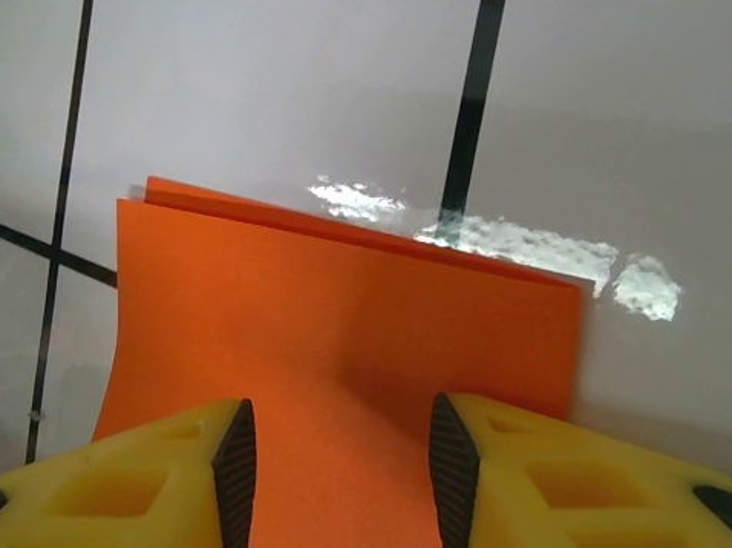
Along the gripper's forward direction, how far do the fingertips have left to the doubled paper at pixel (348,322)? 0.6 inches.
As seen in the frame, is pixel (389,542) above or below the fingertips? Below.
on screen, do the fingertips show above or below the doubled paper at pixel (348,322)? Below.
